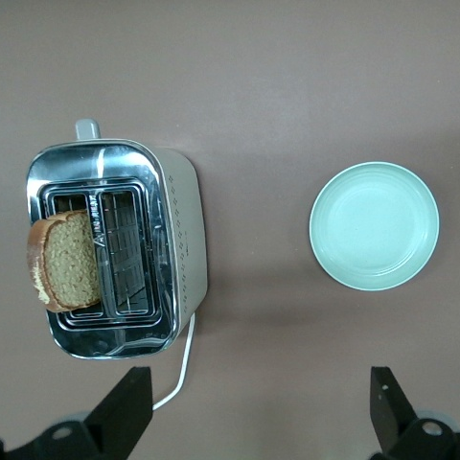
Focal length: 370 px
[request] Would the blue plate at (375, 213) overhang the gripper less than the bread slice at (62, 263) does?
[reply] No.
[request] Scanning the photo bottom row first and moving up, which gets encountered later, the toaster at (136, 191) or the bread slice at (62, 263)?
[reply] The toaster.
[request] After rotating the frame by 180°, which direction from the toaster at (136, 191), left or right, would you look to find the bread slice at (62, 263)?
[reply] Right.
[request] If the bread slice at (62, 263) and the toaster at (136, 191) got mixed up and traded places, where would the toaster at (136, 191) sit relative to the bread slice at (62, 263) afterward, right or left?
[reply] Left.
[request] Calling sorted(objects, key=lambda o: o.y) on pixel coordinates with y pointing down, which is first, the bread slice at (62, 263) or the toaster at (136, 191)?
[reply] The toaster.
